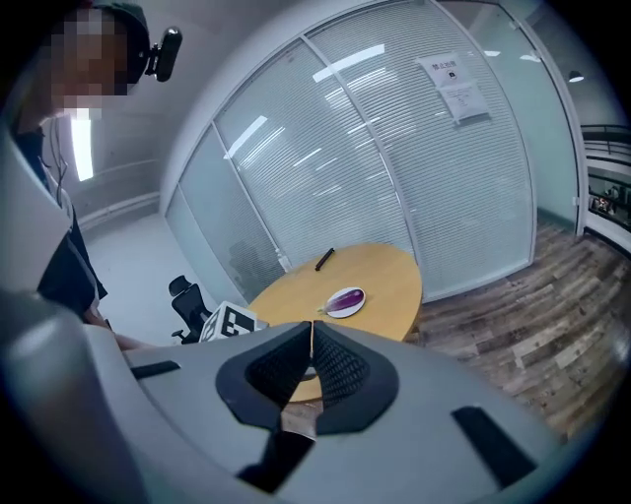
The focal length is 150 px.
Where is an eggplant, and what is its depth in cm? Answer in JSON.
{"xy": [351, 298], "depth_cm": 49.3}
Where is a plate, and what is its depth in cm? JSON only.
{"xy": [340, 314], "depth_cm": 48.4}
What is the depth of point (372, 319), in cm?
40.7
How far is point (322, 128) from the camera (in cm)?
83.1
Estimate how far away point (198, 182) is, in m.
1.386
